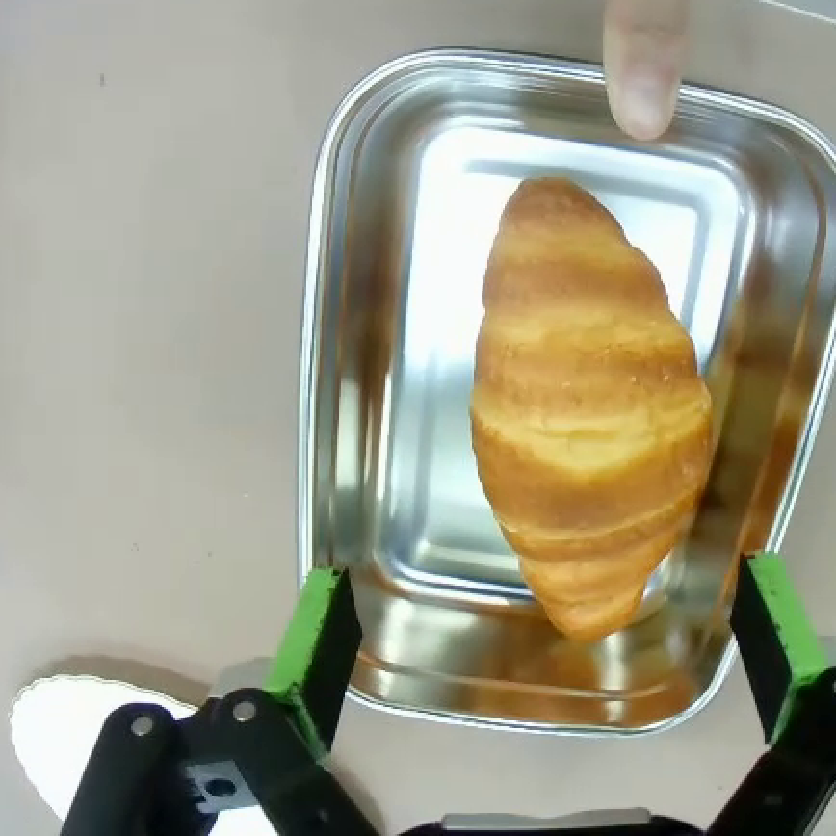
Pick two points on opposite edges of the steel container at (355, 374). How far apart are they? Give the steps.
True span ≈ 12.9 cm
Edge pixels: (302, 359), (814, 438)
Span in the image = √((814 − 302)² + (438 − 359)²) = 518 px
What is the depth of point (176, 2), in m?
0.178
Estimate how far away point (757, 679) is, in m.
0.113
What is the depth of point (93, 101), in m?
0.190
